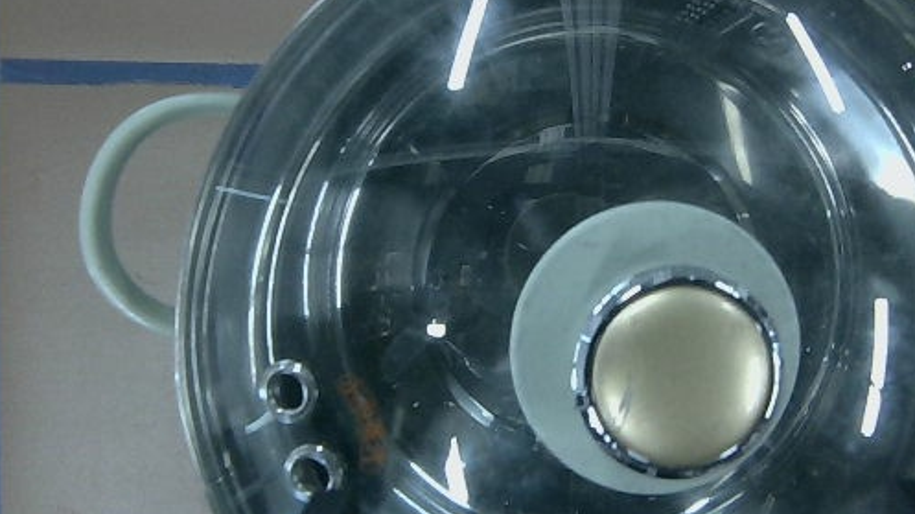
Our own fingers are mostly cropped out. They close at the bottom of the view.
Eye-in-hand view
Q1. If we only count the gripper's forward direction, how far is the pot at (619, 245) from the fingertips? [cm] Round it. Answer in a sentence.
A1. The approach-axis offset between the TCP and the pot at (619, 245) is 3 cm.

